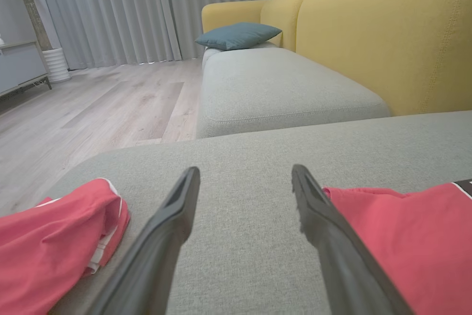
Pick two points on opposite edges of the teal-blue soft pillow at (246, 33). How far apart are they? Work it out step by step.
Real size ≈ 54.6 cm
Edge pixels: (202, 45), (274, 27)
Size in pixels = √((274 - 202)² + (45 - 27)²) = 74 px
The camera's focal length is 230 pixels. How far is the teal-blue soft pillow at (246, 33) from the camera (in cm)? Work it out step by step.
Distance from the camera = focal length × real size / size in pixels = 230 × 54.6 / 74 = 169.7 cm
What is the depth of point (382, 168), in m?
0.312
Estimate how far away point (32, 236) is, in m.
0.190
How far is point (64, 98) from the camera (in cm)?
212.2
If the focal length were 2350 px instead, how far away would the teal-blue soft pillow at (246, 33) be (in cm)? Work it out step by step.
Distance from the camera = focal length × real size / size in pixels = 2350 × 54.6 / 74 = 1733.9 cm
